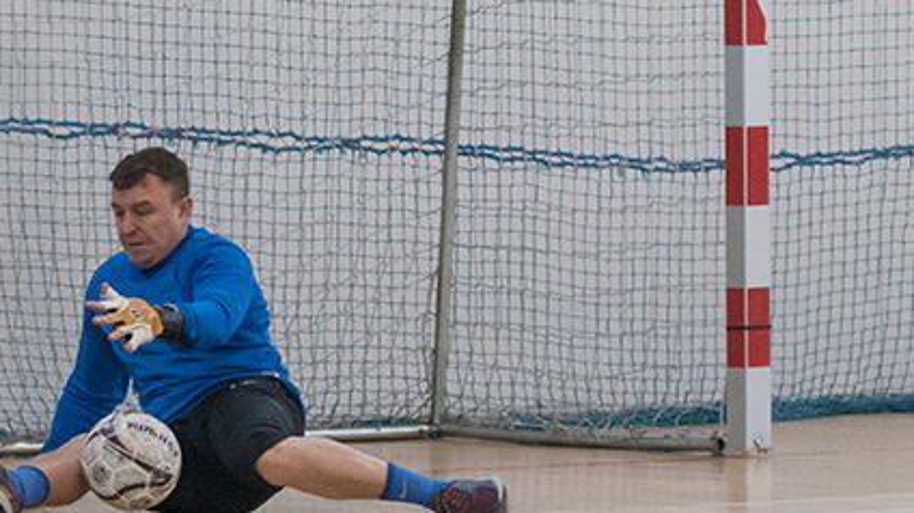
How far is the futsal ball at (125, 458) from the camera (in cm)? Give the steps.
Edges: (128, 406), (128, 511)
Actual span ≈ 29.8 cm
Apparent span = 511 − 406 = 105 px
Focal length ≈ 5110 px
Distance from the camera = focal length × actual span ÷ apparent span = 5110 × 29.8 ÷ 105 = 1450.3 cm
